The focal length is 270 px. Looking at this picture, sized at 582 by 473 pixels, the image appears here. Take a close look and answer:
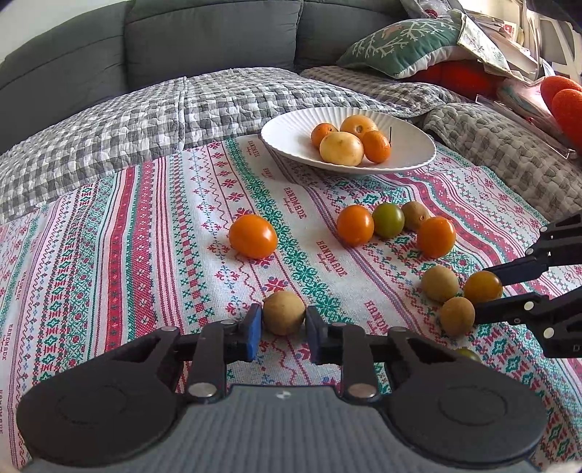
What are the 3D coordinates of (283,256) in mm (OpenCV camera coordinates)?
(0, 6, 213)

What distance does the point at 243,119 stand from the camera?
0.37 m

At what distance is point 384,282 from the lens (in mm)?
188

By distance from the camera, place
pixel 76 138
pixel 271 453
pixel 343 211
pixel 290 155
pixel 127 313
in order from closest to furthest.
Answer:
pixel 271 453 < pixel 127 313 < pixel 343 211 < pixel 290 155 < pixel 76 138

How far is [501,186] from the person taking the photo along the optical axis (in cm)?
27.4

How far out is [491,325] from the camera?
0.15 metres

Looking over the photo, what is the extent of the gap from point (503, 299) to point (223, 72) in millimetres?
827

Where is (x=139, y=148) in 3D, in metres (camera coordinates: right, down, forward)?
(-0.203, -0.142, 0.328)

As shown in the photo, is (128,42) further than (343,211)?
Yes

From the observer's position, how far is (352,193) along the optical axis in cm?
25.0

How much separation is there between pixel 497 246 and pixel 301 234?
0.633 feet

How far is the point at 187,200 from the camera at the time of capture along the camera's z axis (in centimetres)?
25.9

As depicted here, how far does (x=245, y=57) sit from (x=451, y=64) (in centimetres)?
60.1

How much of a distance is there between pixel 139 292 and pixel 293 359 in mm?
123

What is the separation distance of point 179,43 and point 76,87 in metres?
0.37

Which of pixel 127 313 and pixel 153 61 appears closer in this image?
pixel 127 313

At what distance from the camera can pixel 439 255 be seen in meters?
0.20

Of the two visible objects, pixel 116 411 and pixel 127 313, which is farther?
pixel 127 313

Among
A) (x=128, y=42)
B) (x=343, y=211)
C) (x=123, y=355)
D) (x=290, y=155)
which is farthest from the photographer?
(x=128, y=42)

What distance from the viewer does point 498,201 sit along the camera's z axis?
0.26 metres

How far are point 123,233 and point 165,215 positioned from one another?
0.05 m

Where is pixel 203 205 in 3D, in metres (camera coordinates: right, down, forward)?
(-0.078, -0.042, 0.255)

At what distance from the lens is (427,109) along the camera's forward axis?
397mm
